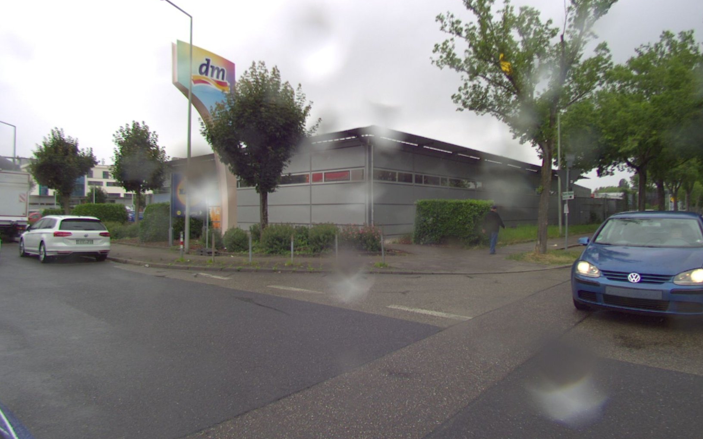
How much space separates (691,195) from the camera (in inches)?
3140

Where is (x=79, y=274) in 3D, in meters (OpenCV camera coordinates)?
(-6.77, 1.32, 10.65)

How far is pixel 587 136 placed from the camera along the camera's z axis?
2595 centimetres

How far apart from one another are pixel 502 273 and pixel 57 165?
1259 inches

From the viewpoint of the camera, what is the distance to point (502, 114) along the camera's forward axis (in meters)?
14.4

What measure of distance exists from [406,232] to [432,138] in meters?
4.99

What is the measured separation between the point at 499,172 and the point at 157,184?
23.1 metres

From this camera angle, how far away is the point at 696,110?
73.9ft

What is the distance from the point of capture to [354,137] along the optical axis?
20.1 metres

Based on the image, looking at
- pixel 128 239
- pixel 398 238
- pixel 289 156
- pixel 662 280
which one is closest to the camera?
pixel 662 280

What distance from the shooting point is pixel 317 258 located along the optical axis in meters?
13.0

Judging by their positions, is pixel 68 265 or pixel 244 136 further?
pixel 244 136

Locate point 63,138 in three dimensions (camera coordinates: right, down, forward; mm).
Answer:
(-21488, -5898, 31672)

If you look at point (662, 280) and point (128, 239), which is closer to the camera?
point (662, 280)

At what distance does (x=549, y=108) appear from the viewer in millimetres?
12975

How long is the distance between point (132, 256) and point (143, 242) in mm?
6192

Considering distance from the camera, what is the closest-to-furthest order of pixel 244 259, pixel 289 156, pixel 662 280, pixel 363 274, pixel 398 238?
pixel 662 280, pixel 363 274, pixel 244 259, pixel 289 156, pixel 398 238

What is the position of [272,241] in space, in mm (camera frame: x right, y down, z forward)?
(-2608, 685, 14097)

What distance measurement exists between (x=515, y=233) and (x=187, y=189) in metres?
14.0

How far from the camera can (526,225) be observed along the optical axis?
2485cm

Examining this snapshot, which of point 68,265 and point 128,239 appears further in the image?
point 128,239

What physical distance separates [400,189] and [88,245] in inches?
548

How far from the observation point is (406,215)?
885 inches
